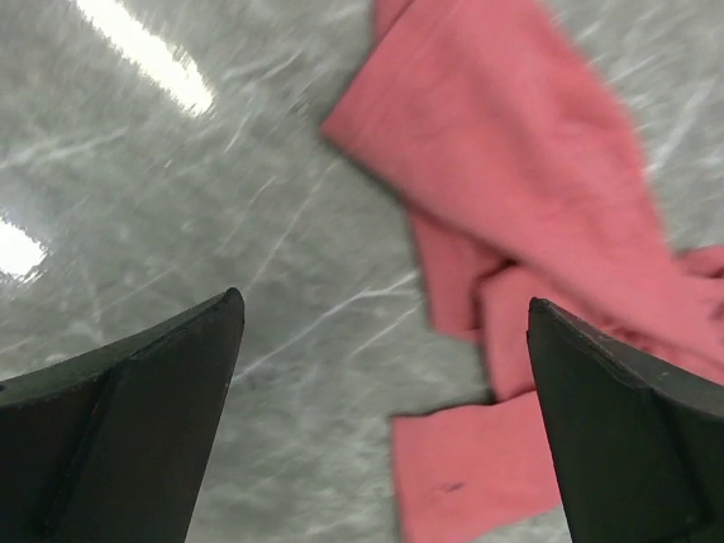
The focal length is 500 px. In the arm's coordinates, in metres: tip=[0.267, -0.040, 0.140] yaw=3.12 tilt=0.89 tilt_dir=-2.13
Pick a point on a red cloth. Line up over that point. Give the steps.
Red cloth: pixel (474, 108)
Spot straight below the gripper: (265, 251)
Error right in the image ~ 0.102 m
Error up in the image ~ 0.075 m
Image right, in the arm's axes = (cos(yaw), sin(yaw)) = (cos(3.12), sin(3.12)) = (-1.000, 0.022)
Image up, in the arm's axes = (-sin(yaw), cos(yaw)) = (-0.022, -1.000)
Move = error right * image right + error up * image up = 0.102 * (-1.000, 0.022) + 0.075 * (-0.022, -1.000) = (-0.104, -0.073) m
Goal = tip + move = (0.267, -0.040) + (-0.104, -0.073) = (0.163, -0.113) m
Distance to move = sqrt((-0.104)**2 + (-0.073)**2) = 0.127 m
Already lined up (within 0.02 m)? 0.127 >= 0.02, so no
